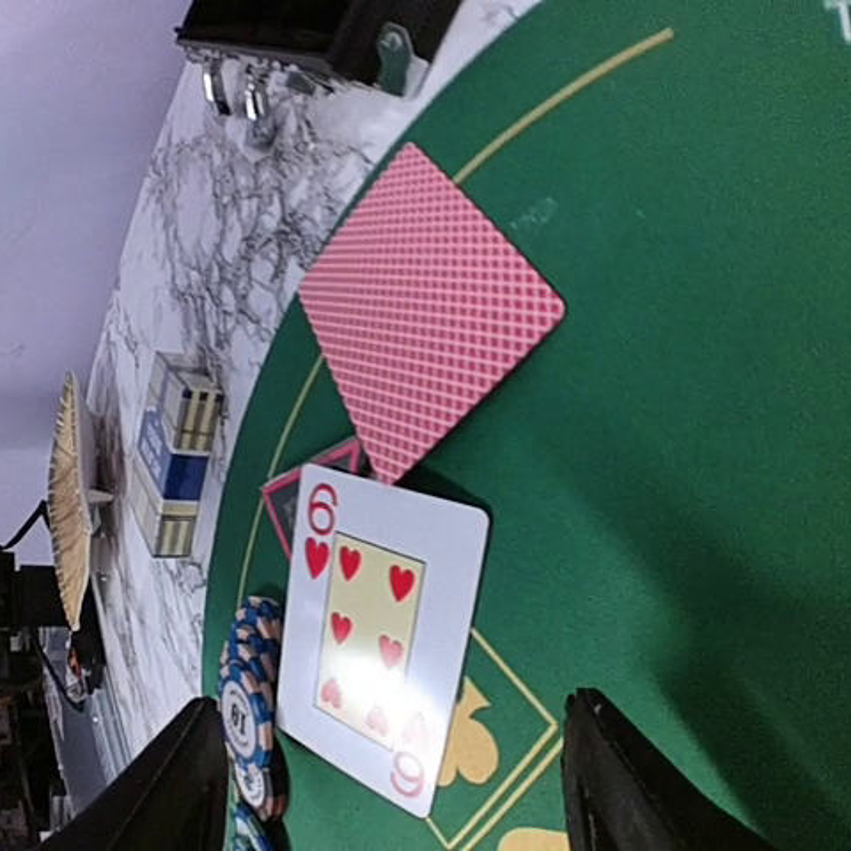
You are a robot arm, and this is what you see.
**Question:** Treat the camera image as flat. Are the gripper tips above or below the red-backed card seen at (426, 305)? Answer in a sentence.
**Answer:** In the camera image, the gripper tips are below the red-backed card seen at (426, 305).

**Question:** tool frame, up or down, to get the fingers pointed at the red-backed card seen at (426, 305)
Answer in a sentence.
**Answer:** It's up.

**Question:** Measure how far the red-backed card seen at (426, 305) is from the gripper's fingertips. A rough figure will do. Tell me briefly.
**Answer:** roughly 10 cm

